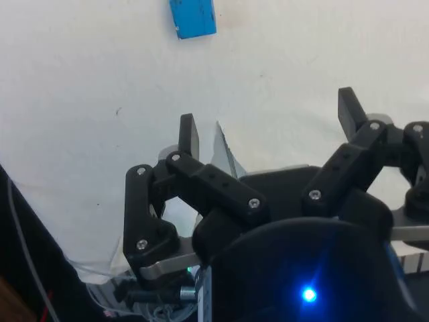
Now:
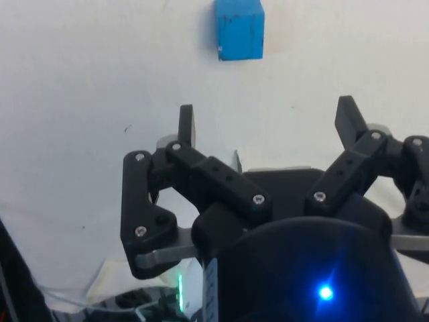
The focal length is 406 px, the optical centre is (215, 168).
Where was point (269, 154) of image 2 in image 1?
[249, 121]
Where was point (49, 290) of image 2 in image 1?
[80, 265]
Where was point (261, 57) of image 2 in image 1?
[215, 31]
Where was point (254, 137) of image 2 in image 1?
[231, 107]
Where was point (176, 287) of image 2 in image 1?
hidden
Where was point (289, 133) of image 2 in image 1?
[263, 99]
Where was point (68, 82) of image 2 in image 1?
[60, 75]
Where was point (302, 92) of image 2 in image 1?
[267, 60]
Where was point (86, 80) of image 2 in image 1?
[76, 72]
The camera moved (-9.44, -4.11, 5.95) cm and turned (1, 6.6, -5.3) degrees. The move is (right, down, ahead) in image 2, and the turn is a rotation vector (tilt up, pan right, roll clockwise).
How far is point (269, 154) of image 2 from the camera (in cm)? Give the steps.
Same point in image 1: (249, 121)
Lens distortion: small
With the camera's turn undone = (249, 121) rotated by (-1, -6.6, 5.3) degrees = (206, 129)
Parallax in x = 206 − 269 = -63 px
Pixels from centre = 206 − 215 = -9 px
Depth = (focal length × move right − pixels from centre × move ahead) / parallax = (406 × (-9.44) − (-9) × 5.95) / (-63) = (-3832.64 − (-53.55)) / (-63) = -3779.09 / (-63) = 60.0 cm
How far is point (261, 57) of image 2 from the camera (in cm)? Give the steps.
Same point in image 1: (215, 31)
Lens distortion: small
With the camera's turn undone = (215, 31) rotated by (-1, -6.6, 5.3) degrees = (181, 37)
Parallax in x = 181 − 261 = -80 px
Pixels from centre = 181 − 215 = -34 px
Depth = (focal length × move right − pixels from centre × move ahead) / parallax = (406 × (-9.44) − (-34) × 5.95) / (-80) = (-3832.64 − (-202.3)) / (-80) = -3630.34 / (-80) = 45.4 cm
